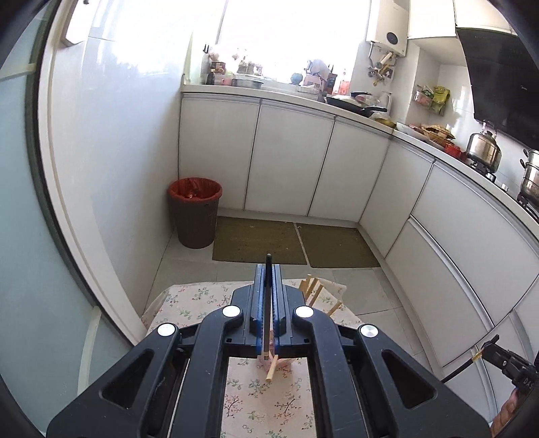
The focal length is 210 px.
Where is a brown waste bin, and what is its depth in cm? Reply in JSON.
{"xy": [197, 233], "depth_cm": 97.3}
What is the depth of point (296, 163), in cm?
110.0
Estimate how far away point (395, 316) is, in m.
0.835
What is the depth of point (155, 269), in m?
0.812
